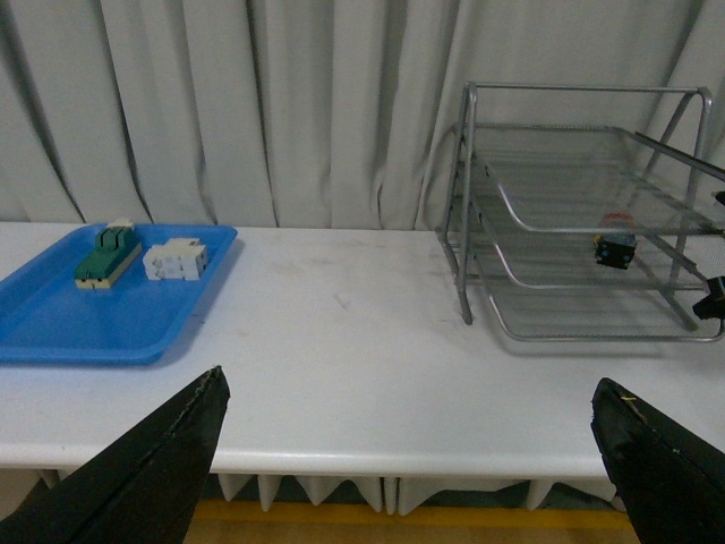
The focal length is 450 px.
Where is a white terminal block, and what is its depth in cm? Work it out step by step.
Location: (177, 258)
Edge pixels: (143, 259), (207, 259)
Size in pixels = 207 − 143 = 64 px
Real size ≈ 8.5 cm
Distance = focal length × real size / size in pixels = 450 × 8.5 / 64 = 59.8 cm
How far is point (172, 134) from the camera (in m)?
0.660
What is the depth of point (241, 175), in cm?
69.7
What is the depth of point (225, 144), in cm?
66.9
